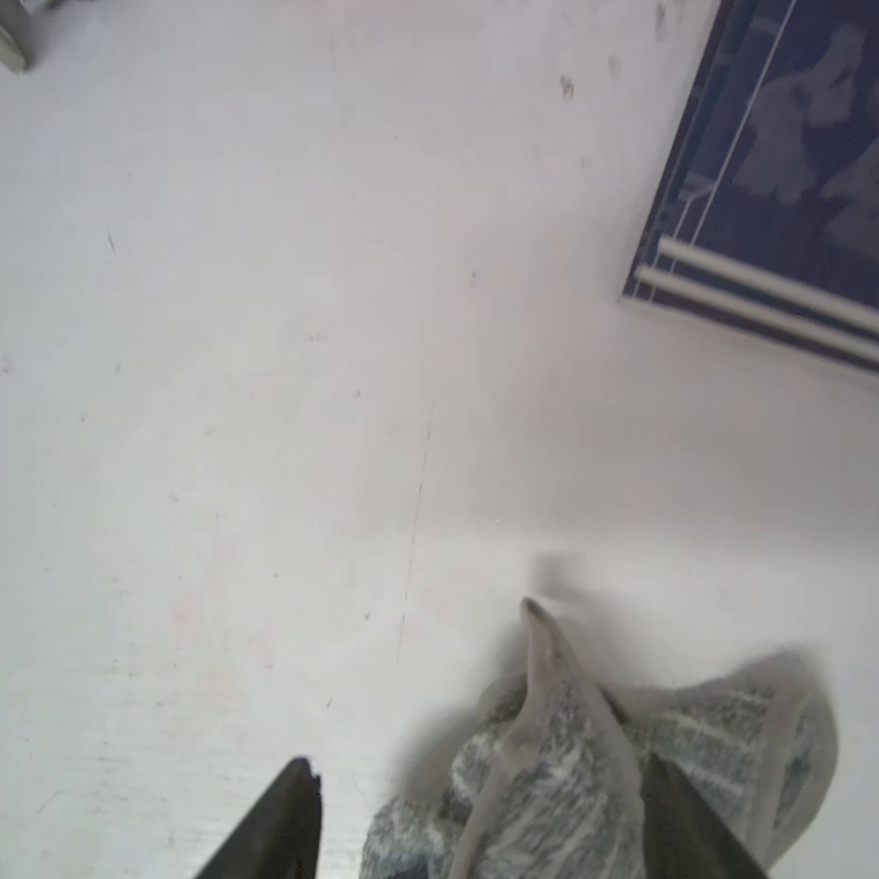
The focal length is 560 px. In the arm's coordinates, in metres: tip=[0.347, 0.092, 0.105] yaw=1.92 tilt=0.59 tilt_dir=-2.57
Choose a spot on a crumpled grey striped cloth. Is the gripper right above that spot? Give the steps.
Crumpled grey striped cloth: at (557, 805)
Spot straight below the gripper: (506, 668)
Offset right in the picture ≈ 0.016 m
Offset up in the picture ≈ -0.018 m
Picture right, in the arm's axes = (cos(yaw), sin(yaw)) = (cos(1.92), sin(1.92)) = (-0.342, 0.940)
Picture up, in the arm's axes = (-sin(yaw), cos(yaw)) = (-0.940, -0.342)
Move = offset right × picture right + offset up × picture up = 0.016 × (-0.342, 0.940) + (-0.018) × (-0.940, -0.342) = (0.011, 0.021) m
Target = tip + move = (0.347, 0.092) + (0.011, 0.021) = (0.358, 0.113) m
Distance to move = √(0.011² + 0.021²) = 0.024 m
Lined up (within 0.02 m)? 0.024 ≥ 0.02, so no
